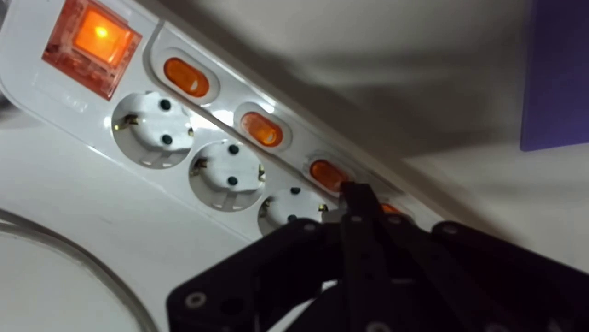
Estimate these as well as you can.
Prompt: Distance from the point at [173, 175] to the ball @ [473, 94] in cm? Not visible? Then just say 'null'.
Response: null

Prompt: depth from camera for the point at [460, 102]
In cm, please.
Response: 19.6 centimetres

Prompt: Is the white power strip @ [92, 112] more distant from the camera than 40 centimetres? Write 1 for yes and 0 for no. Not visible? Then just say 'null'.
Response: 0

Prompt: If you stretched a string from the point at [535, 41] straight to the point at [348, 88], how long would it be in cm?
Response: 10.2 centimetres

